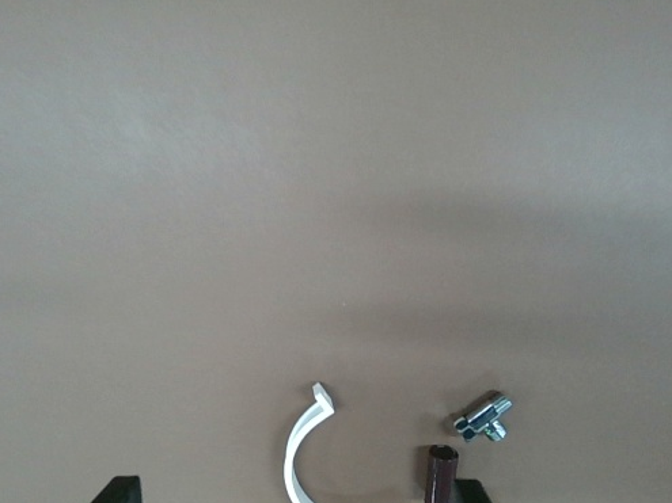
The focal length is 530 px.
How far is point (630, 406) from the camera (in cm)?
53.5
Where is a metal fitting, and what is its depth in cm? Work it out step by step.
Location: (478, 419)
Endpoints: (466, 441), (508, 399)
Size in the image = √((508 − 466)² + (441 − 399)²) = 59 px
Physical size ≈ 5.9 cm
Depth = focal length × physical size ÷ size in the image = 530 × 5.9 ÷ 59 = 53.0 cm
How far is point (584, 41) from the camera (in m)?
0.446
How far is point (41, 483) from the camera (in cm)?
54.1
